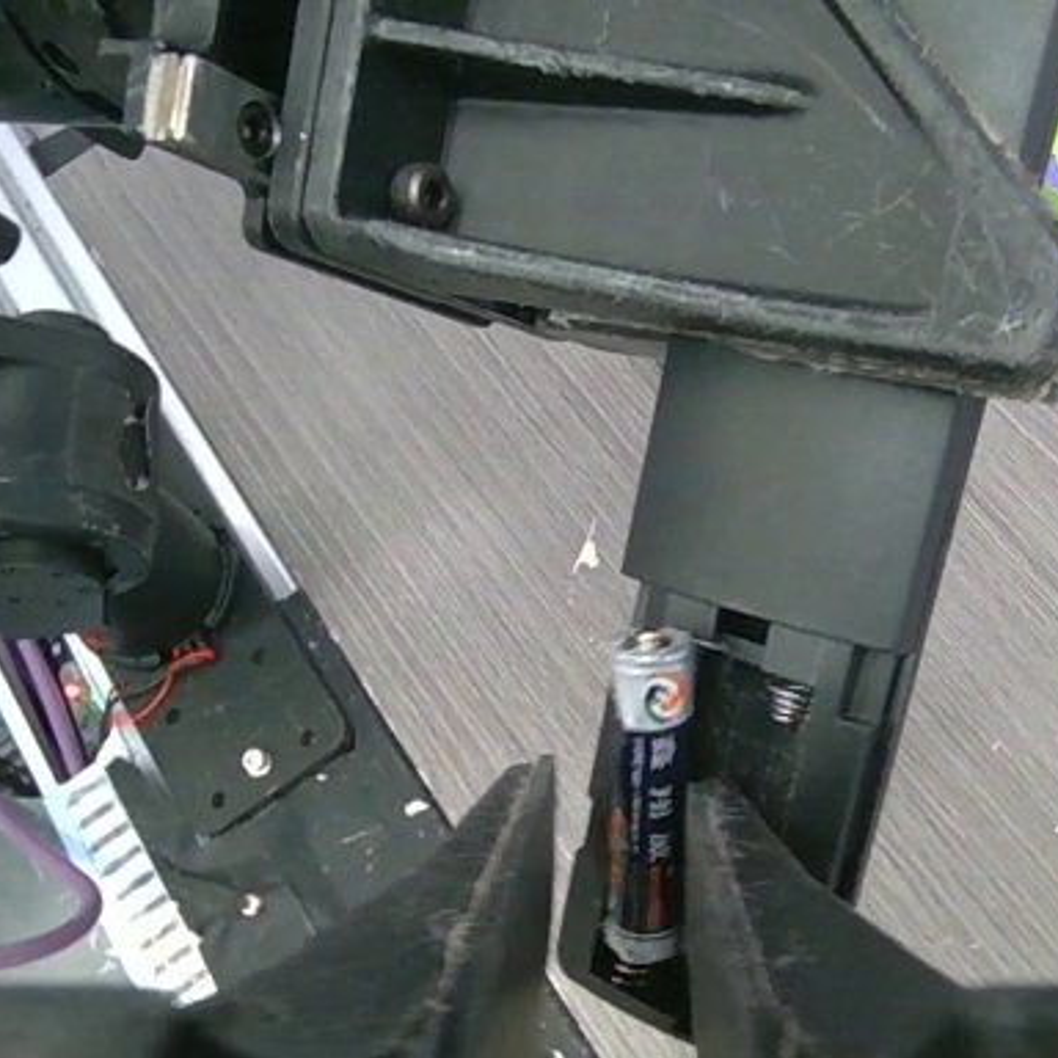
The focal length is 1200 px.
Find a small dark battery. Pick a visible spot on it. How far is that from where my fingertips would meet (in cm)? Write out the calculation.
Where the fingertips would meet: at (615, 800), depth: about 14.9 cm
Small dark battery: at (654, 662), depth: about 13.9 cm
Ahead = object depth - fingertip depth = 13.9 - 14.9 = -1.0 cm
Right of the fingertips: about 0.5 cm
Down from the fingertips: about -1.7 cm
Total distance = sqrt(ahead^2 + right^2 + down^2) = sqrt((-1.0)^2 + 0.5^2 + (-1.7)^2) = 2.0 cm
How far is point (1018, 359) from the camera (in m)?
0.114
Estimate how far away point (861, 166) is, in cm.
12.0
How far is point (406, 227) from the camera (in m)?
0.131
